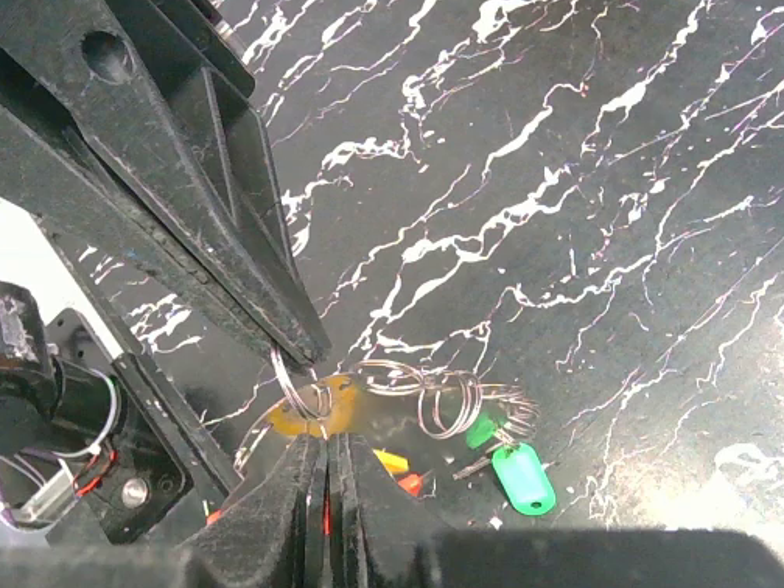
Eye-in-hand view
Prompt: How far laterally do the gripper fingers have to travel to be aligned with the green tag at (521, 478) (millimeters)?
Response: For the green tag at (521, 478): 103 millimeters to the right.

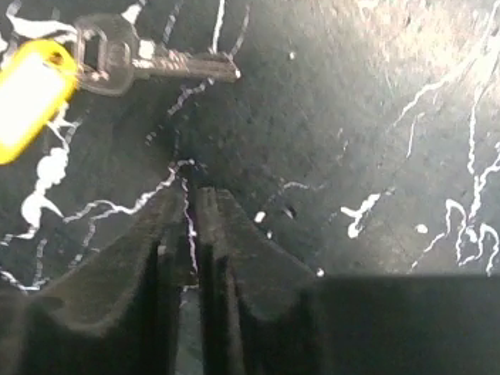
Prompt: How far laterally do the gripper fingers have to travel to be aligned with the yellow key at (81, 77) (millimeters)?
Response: For the yellow key at (81, 77): 30 millimeters to the left.

